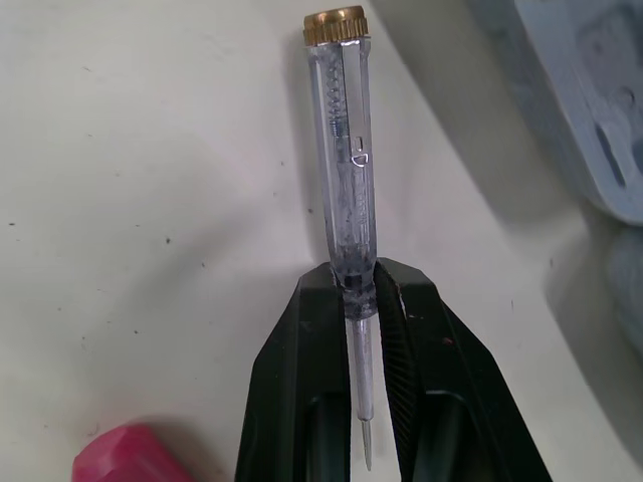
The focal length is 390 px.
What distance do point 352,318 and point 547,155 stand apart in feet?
0.197

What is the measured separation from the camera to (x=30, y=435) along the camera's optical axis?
4.01 inches

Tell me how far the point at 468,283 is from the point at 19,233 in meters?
0.107

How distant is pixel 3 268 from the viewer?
8.8 centimetres

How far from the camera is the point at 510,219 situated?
9.6 centimetres

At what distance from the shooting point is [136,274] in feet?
0.302

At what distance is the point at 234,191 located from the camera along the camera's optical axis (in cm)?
8.8

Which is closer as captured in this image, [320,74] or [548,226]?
[320,74]

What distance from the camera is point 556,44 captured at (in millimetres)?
64

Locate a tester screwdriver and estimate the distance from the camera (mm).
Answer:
(344,161), 83 mm

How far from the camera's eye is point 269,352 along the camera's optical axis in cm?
6.8

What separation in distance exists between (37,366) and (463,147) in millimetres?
116

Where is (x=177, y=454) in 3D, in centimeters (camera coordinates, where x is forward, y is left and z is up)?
(11.1, 4.2, -6.1)

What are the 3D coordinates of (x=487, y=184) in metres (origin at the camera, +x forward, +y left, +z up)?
(0.092, -0.039, 0.013)

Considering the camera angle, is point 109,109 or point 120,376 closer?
point 109,109

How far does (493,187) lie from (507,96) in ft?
0.067

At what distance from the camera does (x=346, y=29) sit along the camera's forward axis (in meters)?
0.072
